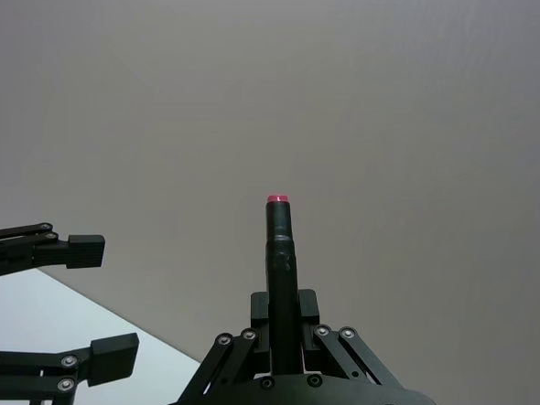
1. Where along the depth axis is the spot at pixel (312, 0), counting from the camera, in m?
About 0.348 m.
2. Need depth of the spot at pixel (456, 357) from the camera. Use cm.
The camera is 31.0 cm from the spot at pixel (456, 357).
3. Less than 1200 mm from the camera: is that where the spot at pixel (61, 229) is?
Yes
